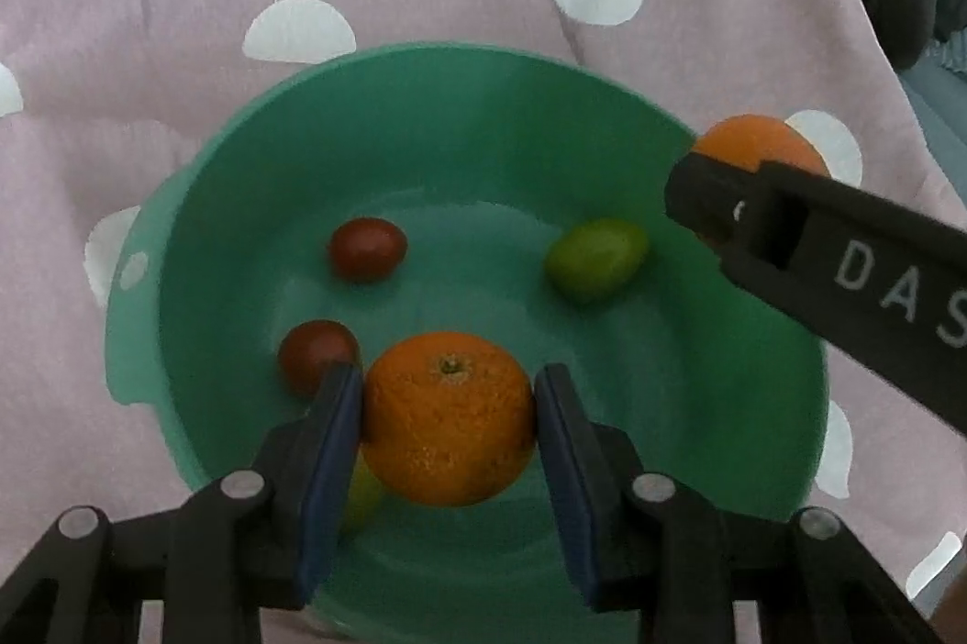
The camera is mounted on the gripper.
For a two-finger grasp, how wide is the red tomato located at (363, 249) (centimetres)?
3 centimetres
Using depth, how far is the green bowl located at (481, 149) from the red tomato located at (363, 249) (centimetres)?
7 centimetres
